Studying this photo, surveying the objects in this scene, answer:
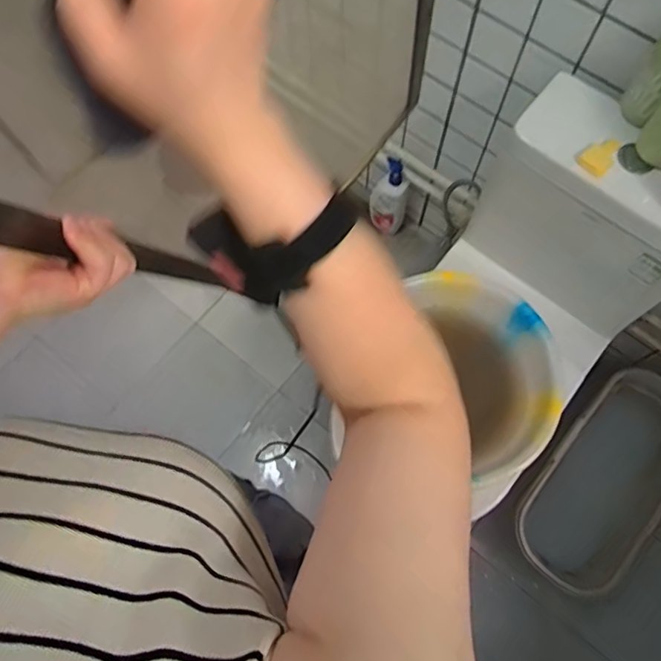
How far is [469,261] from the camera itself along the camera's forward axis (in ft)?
3.650

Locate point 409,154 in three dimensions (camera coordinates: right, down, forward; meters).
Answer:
(0.195, -0.434, 1.352)

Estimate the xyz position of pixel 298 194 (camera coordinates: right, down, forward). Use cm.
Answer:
(-1.7, -7.1, 28.9)

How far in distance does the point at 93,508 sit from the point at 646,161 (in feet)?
2.715

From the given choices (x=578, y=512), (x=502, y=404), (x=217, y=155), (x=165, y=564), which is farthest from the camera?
(x=578, y=512)

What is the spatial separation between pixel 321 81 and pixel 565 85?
2.153 feet

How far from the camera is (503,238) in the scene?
3.367 feet

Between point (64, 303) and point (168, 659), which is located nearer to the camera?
point (168, 659)

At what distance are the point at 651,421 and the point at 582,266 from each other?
61.5 centimetres

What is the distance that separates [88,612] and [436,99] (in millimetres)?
1132

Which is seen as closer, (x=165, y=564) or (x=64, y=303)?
(x=165, y=564)

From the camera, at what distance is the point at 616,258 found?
878 millimetres

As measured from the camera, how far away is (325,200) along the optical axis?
29.9 cm

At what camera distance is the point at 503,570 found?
1.529 metres

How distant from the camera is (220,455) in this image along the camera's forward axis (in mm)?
1405

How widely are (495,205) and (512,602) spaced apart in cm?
110.5

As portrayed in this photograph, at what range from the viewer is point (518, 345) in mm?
937

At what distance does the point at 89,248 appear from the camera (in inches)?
15.17

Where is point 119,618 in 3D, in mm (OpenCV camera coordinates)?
(-78, 107, 212)

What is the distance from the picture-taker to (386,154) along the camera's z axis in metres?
1.379

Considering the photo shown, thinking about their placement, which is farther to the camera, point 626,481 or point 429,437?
point 626,481

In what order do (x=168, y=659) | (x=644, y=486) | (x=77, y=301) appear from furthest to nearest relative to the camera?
1. (x=644, y=486)
2. (x=77, y=301)
3. (x=168, y=659)

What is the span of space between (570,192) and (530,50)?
0.270 m
